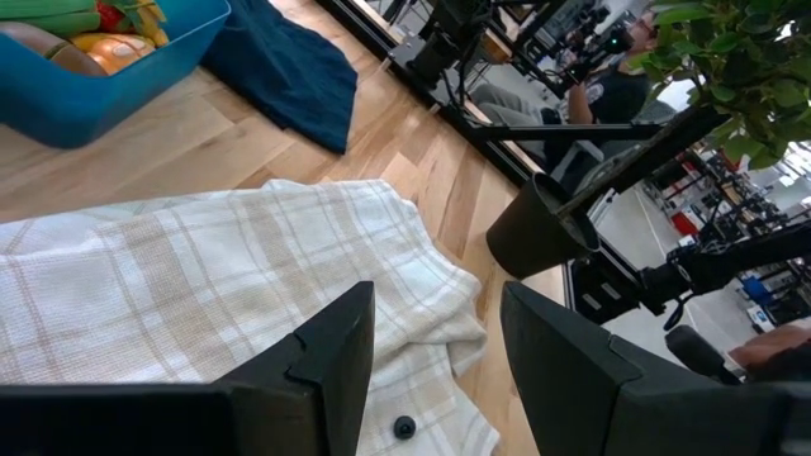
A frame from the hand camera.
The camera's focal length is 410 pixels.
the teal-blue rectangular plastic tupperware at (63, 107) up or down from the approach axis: up
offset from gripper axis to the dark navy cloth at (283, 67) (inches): left: 5.8, up: 2.8
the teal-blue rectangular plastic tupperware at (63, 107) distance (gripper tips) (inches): 9.7
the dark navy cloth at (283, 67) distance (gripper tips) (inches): 16.3
